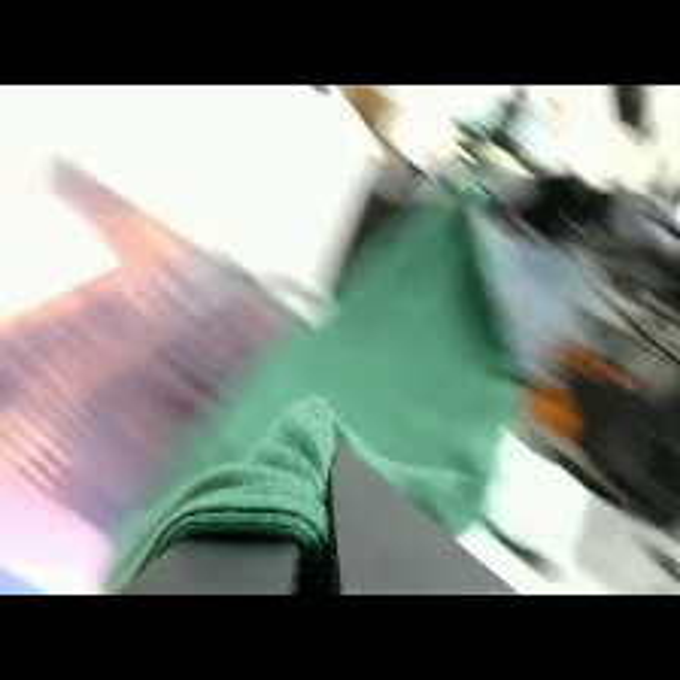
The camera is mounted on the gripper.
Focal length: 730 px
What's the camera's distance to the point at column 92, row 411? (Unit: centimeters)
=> The camera sees the point at column 92, row 411 at a depth of 91.5 centimetres.
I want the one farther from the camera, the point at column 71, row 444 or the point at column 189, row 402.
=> In this photo, of the point at column 71, row 444 and the point at column 189, row 402, the more distant one is the point at column 189, row 402.
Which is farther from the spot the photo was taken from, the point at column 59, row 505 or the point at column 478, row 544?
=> Out of the point at column 59, row 505 and the point at column 478, row 544, the one further from the camera is the point at column 478, row 544.
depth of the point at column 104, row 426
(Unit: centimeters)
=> Measured from the camera, the point at column 104, row 426 is 90.5 centimetres away.
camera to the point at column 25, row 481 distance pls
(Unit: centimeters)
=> In this image, the depth of the point at column 25, row 481 is roughly 80.1 centimetres.
